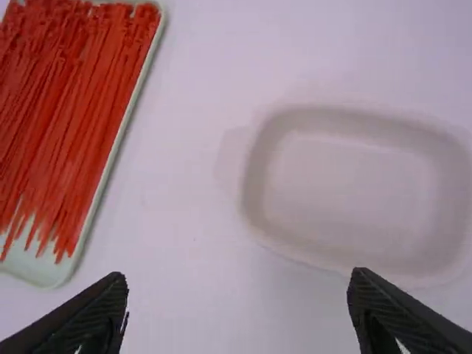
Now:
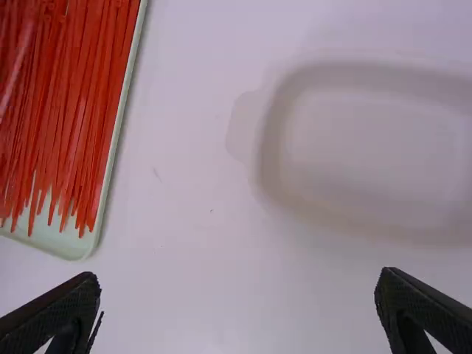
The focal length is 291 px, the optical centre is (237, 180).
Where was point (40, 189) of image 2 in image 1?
[24, 213]
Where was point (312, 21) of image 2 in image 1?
[294, 76]
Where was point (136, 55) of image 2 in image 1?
[138, 95]
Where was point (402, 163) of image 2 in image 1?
[374, 198]
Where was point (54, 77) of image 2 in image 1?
[58, 110]
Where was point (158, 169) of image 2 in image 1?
[147, 197]
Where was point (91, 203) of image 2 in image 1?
[74, 229]
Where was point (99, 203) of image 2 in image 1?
[82, 229]
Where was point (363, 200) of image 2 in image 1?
[340, 232]
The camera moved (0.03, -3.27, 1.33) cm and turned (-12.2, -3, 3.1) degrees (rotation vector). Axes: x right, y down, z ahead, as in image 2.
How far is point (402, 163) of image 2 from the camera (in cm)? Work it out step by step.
In image 1: (374, 198)
Lens distortion: small
Without the rotation = (374, 198) rotated by (12.2, 3, -3.1) degrees = (394, 127)
Parallax in y = 127 - 163 = -36 px
Pixels from centre = 127 - 180 = -53 px
Depth = (focal length * move down - pixels from centre * move ahead) / parallax = (291 * (-3.27) - (-53) * 1.33) / (-36) = (-951.57 - (-70.49)) / (-36) = -881.08 / (-36) = 24.5 cm
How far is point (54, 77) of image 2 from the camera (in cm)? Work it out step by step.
In image 1: (58, 110)
Lens distortion: small
Without the rotation = (58, 110) rotated by (12.2, 3, -3.1) degrees = (61, 54)
Parallax in y = 54 - 77 = -23 px
Pixels from centre = 54 - 180 = -126 px
Depth = (focal length * move down - pixels from centre * move ahead) / parallax = (291 * (-3.27) - (-126) * 1.33) / (-23) = (-951.57 - (-167.58)) / (-23) = -783.99 / (-23) = 34.1 cm
